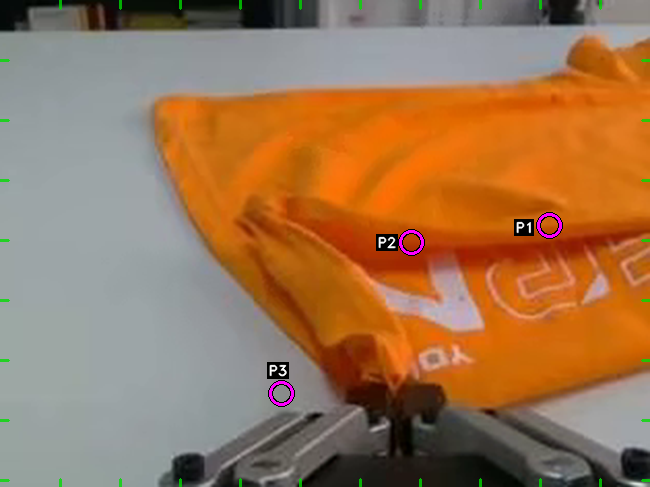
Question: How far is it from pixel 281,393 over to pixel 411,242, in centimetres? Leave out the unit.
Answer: 8.9

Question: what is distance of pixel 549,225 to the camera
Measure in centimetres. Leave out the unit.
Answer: 29.8

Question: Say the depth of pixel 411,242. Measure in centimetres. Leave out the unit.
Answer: 28.9

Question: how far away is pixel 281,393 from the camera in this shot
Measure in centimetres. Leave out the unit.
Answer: 24.0

